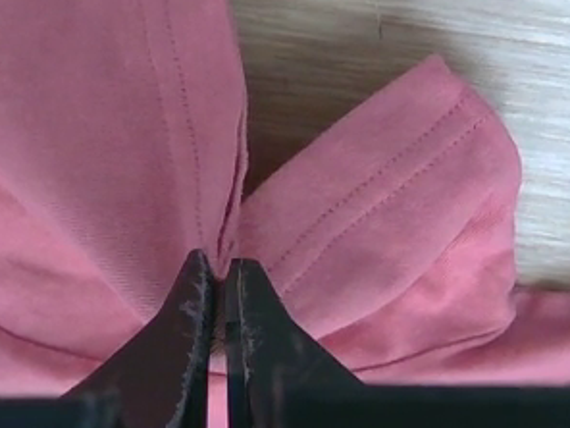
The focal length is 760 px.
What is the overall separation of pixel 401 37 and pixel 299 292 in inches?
2.72

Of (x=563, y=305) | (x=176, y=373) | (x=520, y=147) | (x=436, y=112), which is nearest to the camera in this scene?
(x=176, y=373)

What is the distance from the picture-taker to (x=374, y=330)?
216 mm

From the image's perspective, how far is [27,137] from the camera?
0.191 m

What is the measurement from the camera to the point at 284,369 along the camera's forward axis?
8.9 cm

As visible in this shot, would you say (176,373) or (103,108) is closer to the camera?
(176,373)

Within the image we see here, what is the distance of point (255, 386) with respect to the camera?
8.3 centimetres

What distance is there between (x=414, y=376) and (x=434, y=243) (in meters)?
0.054

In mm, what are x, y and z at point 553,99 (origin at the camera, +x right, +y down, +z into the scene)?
(70, -30, 199)

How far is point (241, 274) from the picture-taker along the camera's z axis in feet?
0.420

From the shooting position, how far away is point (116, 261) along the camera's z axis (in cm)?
19.4

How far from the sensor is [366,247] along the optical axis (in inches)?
7.44

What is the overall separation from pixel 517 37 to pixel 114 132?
0.342 ft

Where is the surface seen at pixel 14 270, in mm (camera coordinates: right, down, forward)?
(-81, 17, 223)

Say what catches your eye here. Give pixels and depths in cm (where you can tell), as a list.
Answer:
- sleeve hem [220,259]
- cloth [51,133]: 19.1 cm

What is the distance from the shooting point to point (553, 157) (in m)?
0.207

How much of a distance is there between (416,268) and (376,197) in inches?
0.86

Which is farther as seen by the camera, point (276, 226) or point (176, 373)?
point (276, 226)
